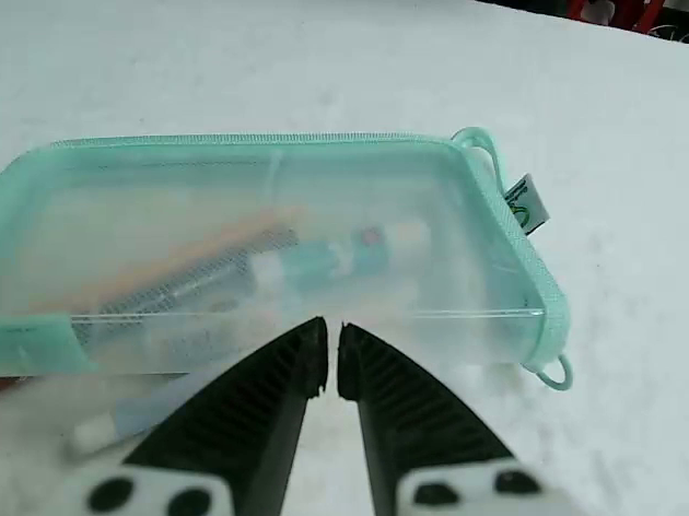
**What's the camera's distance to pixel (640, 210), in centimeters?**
roughly 29.7 centimeters

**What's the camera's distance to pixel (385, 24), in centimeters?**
roughly 37.9 centimeters

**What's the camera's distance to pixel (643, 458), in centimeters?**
roughly 20.8 centimeters

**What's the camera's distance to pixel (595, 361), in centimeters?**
roughly 23.3 centimeters

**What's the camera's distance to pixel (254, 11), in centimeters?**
roughly 36.5 centimeters

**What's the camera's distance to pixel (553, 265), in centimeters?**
roughly 26.3 centimeters

